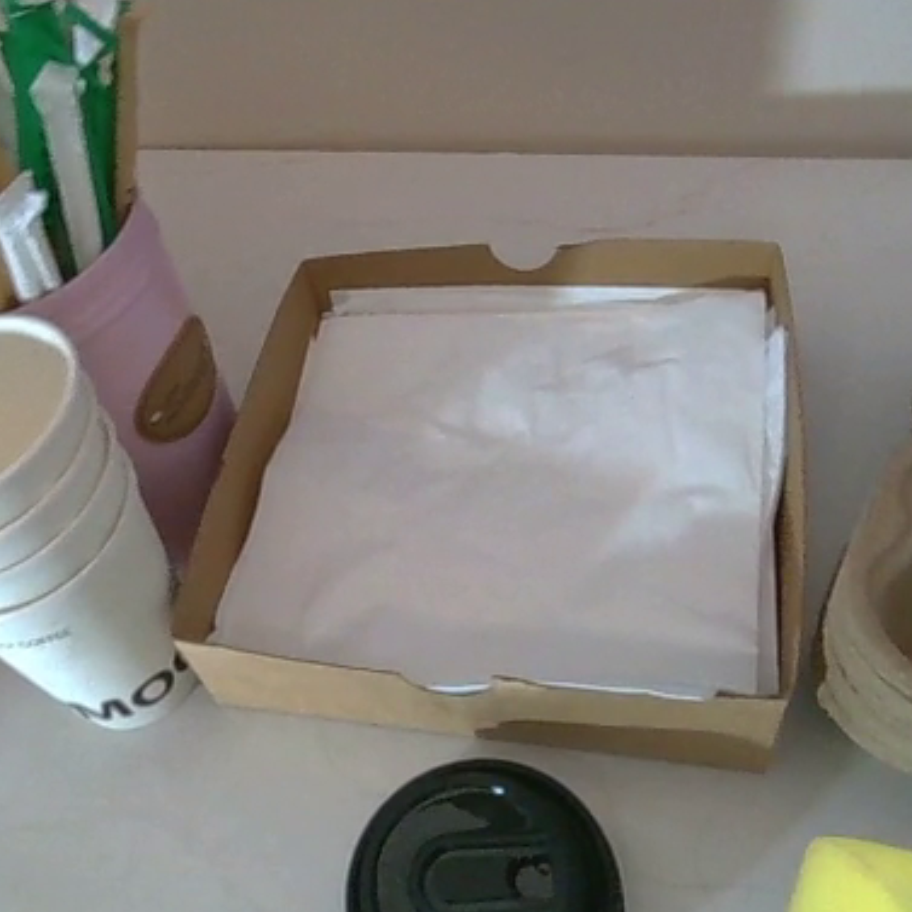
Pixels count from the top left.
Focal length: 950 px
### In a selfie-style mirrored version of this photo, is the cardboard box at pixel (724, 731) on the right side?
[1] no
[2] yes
1

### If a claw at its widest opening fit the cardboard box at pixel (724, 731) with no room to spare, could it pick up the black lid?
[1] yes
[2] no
1

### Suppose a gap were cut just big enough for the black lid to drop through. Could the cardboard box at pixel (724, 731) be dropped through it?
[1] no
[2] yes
1

